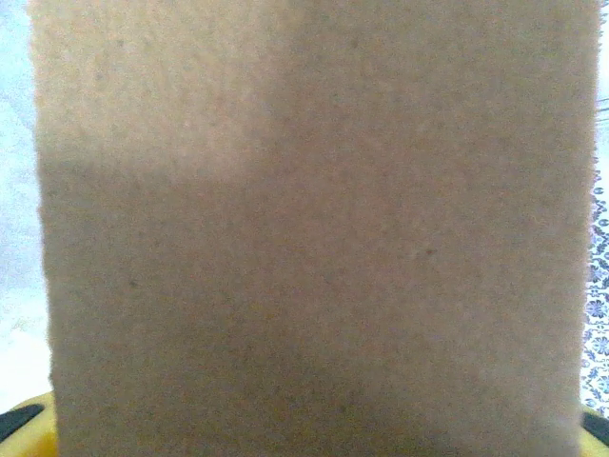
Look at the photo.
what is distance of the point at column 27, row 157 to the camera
22.0 cm

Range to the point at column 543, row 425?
5.3 cm

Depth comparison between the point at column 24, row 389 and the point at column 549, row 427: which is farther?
the point at column 24, row 389

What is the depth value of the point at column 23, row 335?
21.0 cm

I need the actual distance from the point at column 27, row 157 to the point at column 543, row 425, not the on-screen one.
26.8 cm

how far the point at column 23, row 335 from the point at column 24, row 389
3.0 cm

